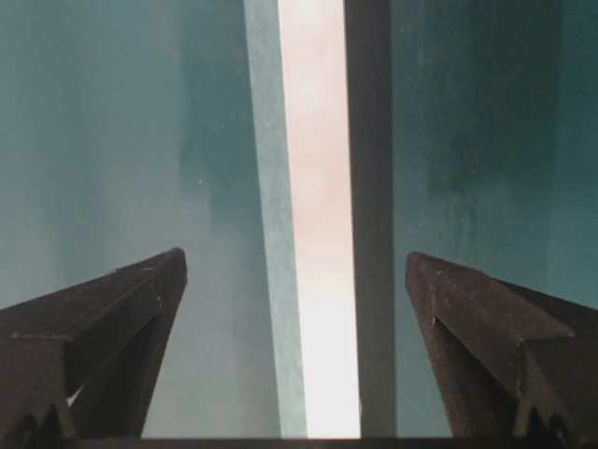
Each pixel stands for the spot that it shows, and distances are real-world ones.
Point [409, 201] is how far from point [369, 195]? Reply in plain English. I get 13 mm.
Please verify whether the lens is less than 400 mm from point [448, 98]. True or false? True.
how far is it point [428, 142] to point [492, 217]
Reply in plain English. roughly 33 mm
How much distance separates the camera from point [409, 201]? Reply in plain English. Point [409, 201] sits about 196 mm away.
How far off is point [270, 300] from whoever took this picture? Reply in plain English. Around 207 mm.
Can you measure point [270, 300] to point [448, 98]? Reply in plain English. 87 mm
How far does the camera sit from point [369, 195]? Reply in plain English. It's roughly 196 mm from the lens.
